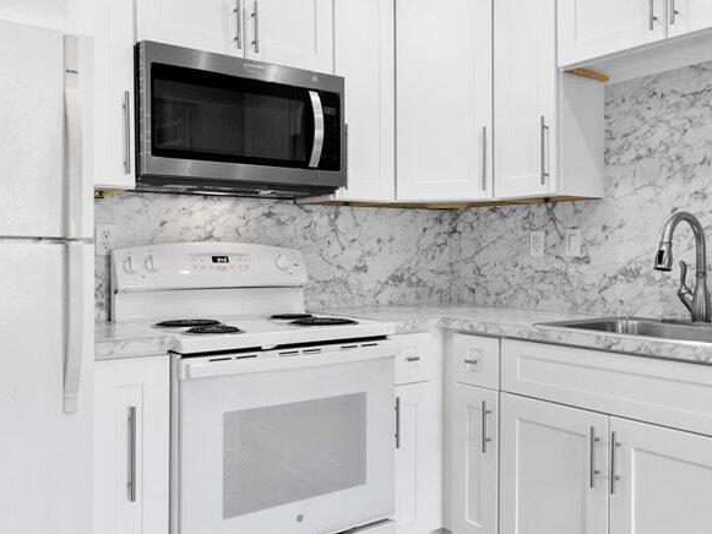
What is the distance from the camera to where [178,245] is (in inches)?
98.9

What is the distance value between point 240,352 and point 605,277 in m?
1.49

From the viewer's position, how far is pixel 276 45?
2521 mm

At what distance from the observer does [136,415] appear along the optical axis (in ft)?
6.33

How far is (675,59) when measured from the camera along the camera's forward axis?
2.47 m

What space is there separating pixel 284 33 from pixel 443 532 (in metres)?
1.97

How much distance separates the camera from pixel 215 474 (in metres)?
2.02

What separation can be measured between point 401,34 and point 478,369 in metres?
1.37

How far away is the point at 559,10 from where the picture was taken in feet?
8.34

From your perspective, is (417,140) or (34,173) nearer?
(34,173)

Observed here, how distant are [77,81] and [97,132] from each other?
19.6 inches

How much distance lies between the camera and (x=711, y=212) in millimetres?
2419

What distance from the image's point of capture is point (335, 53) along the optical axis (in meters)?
2.69

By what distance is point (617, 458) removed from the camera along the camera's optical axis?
2076 mm

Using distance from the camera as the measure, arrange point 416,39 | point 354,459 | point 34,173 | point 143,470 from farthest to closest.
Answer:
1. point 416,39
2. point 354,459
3. point 143,470
4. point 34,173

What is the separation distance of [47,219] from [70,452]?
537 millimetres

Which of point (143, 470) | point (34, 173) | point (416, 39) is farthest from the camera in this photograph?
point (416, 39)

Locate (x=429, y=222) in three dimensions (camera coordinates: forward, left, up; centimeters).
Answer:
(337, -35, 21)

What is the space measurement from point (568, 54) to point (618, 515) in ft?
5.02

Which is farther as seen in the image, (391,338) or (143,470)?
(391,338)

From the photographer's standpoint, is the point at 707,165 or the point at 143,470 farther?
the point at 707,165

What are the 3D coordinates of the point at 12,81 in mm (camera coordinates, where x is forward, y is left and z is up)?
(1556, 756, 409)

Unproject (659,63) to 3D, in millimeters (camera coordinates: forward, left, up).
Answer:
(2530, -1077, 724)
